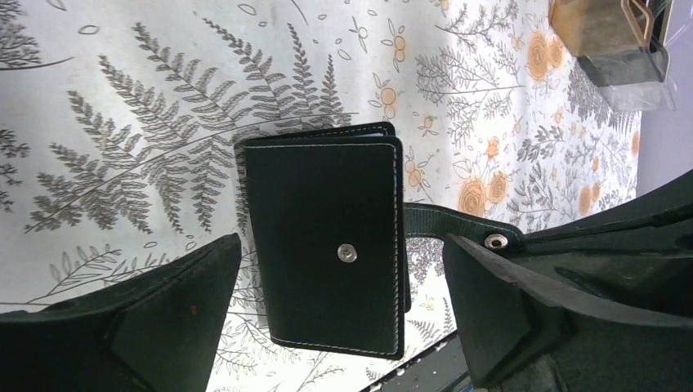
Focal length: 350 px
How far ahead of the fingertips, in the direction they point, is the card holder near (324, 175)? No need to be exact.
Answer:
around 3 cm
